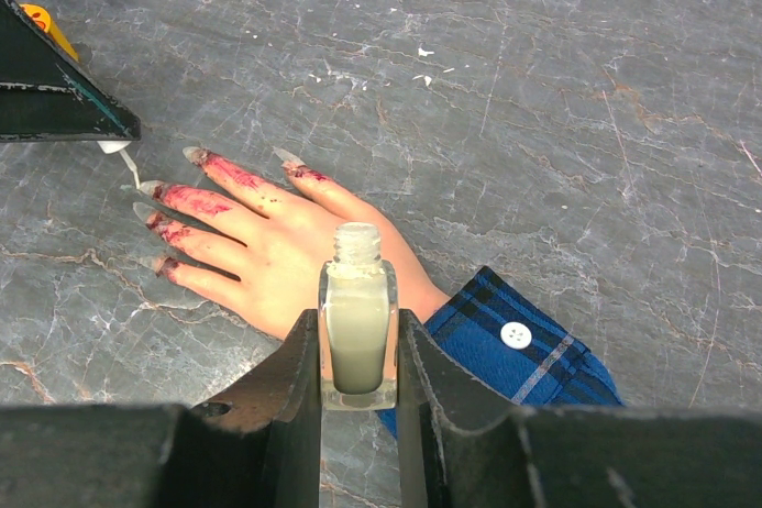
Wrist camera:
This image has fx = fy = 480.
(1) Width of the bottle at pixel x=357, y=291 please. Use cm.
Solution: approximately 2.0 centimetres
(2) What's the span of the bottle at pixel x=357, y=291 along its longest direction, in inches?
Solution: approximately 2.0 inches
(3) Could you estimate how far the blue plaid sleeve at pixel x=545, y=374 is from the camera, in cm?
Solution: approximately 18.7 centimetres
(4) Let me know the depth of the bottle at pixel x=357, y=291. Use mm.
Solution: approximately 119 millimetres
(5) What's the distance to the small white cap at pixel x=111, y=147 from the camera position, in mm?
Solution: approximately 256 millimetres
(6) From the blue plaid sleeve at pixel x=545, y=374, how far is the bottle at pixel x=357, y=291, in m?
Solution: approximately 0.106 metres
